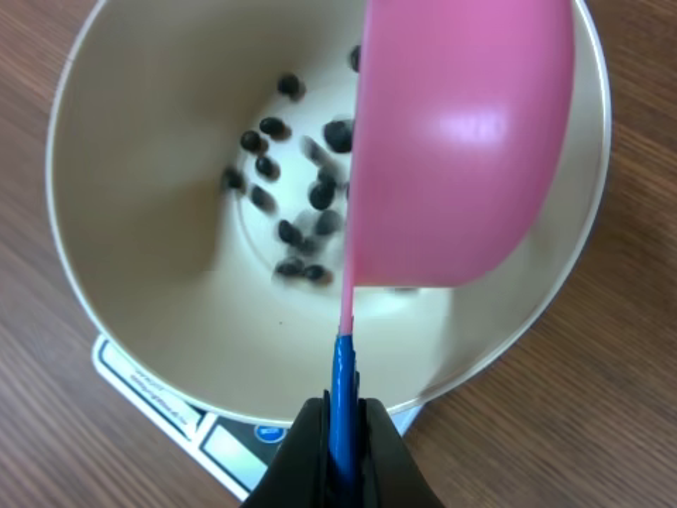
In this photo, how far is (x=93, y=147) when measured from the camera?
0.529 feet

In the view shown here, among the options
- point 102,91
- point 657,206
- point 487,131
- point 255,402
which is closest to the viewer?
point 487,131

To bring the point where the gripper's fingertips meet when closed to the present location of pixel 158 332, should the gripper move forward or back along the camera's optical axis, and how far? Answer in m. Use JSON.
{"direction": "forward", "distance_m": 0.056}

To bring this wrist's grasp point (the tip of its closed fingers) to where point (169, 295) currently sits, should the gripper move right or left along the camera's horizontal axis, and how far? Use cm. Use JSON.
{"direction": "left", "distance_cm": 6.3}

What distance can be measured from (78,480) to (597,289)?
0.937 feet

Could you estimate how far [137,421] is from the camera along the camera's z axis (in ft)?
0.811

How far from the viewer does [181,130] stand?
0.623 feet

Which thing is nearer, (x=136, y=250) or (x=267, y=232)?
(x=136, y=250)

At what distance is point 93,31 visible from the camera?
152 millimetres

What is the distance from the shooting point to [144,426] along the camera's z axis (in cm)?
24.6

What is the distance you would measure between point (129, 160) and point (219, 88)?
50 millimetres

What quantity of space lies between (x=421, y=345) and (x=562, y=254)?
5.7cm

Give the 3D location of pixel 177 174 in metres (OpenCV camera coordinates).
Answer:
(-0.067, -0.033, 0.191)

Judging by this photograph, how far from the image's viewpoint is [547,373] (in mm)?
202

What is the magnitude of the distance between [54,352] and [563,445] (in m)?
0.273

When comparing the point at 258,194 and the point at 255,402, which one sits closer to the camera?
the point at 255,402

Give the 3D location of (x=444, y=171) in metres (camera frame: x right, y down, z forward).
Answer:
(0.019, -0.015, 0.083)

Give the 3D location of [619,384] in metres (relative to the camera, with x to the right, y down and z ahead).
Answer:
(0.122, 0.056, 0.194)

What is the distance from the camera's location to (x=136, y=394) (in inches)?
9.07

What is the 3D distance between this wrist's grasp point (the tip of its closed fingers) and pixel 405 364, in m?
0.052

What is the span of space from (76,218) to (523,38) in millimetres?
143

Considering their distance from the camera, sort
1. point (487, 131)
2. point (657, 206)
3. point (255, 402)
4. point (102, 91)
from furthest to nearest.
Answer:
point (657, 206) → point (102, 91) → point (255, 402) → point (487, 131)

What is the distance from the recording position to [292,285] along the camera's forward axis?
19.3 cm

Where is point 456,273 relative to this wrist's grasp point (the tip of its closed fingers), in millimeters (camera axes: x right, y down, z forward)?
(23, -31, -2)

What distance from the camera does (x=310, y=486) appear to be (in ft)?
0.198

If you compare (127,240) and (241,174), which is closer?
(127,240)

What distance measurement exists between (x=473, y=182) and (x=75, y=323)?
25.7 cm
